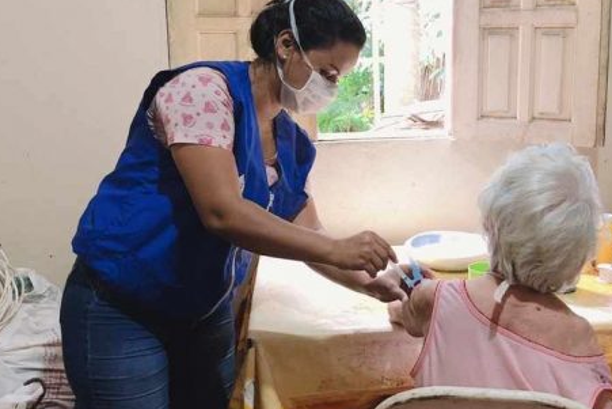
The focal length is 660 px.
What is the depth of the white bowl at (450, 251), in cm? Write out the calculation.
Opposite edges: (403, 251), (488, 251)
True size ≈ 23.7 cm
Size in the image = 488 - 403 = 85 px
Depth = focal length * true size / size in the image = 660 * 23.7 / 85 = 184.0 cm
